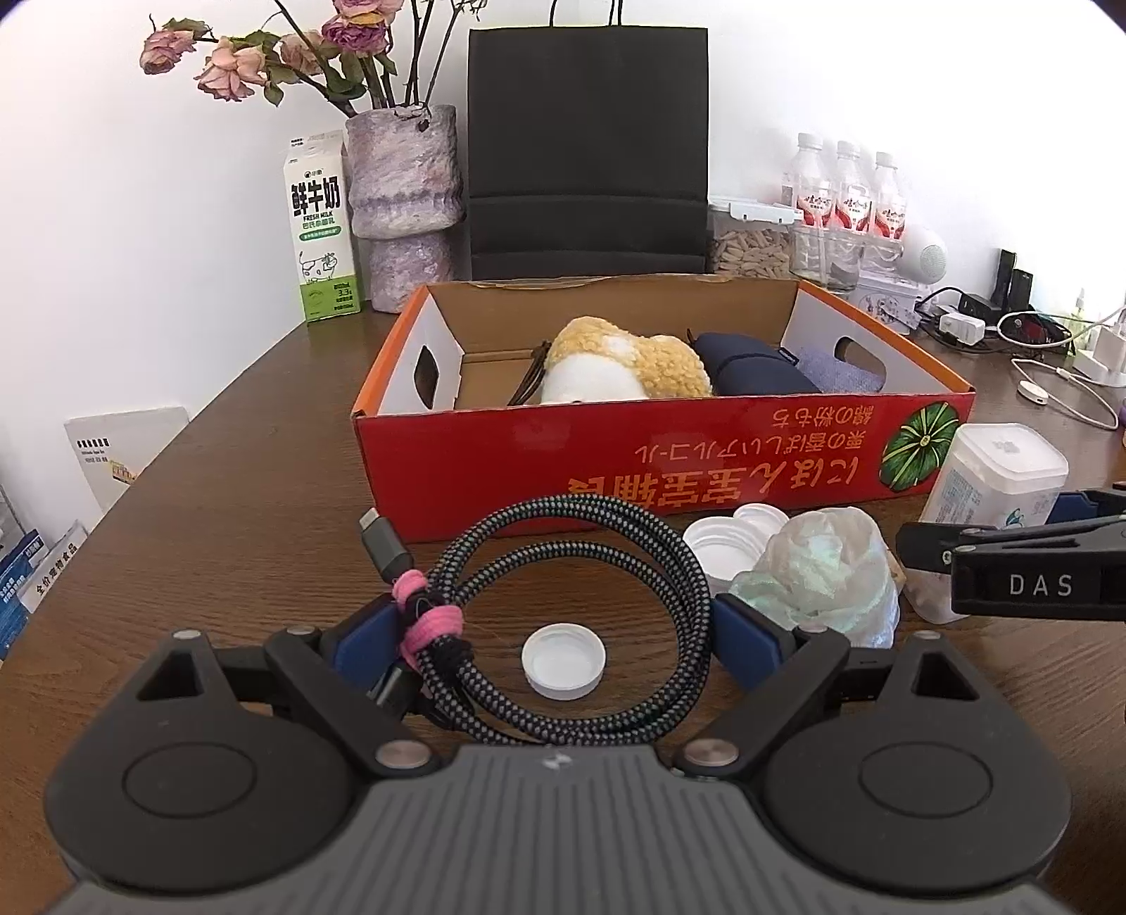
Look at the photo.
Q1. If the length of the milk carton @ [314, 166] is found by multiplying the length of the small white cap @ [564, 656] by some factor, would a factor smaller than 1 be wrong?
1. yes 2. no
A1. 1. yes

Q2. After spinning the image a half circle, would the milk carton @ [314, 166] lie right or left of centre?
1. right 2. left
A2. 1. right

